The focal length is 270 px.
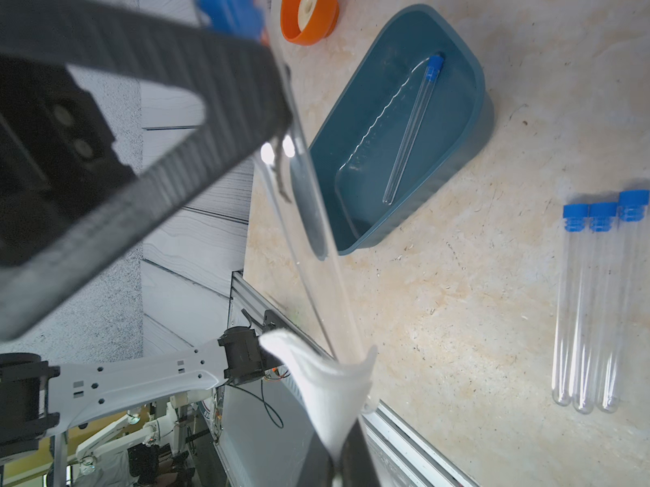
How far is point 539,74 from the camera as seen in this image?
0.795 feet

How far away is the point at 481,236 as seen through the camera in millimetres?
276

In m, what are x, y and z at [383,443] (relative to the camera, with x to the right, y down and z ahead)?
(0.016, 0.051, 0.071)

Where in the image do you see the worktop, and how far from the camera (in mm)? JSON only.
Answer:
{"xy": [481, 295], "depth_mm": 274}

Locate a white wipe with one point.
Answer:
(329, 391)

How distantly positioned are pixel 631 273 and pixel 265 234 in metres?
0.57

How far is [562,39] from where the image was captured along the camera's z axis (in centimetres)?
23.1

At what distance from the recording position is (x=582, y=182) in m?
0.22

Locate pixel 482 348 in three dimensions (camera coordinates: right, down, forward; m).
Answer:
(0.165, 0.103, 0.272)

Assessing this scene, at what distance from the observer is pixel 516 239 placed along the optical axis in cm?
25.2

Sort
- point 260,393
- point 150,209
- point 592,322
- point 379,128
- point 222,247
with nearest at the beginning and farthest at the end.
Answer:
1. point 150,209
2. point 592,322
3. point 379,128
4. point 260,393
5. point 222,247

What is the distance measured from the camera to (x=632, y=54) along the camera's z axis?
0.652 feet

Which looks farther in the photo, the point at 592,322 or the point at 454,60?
the point at 454,60

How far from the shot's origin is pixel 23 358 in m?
0.30

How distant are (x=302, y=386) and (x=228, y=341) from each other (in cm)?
42.7

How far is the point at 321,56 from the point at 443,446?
56.1 cm

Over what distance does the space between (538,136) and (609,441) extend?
242mm

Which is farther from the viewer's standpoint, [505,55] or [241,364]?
[241,364]

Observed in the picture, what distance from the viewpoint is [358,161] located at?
0.40 metres
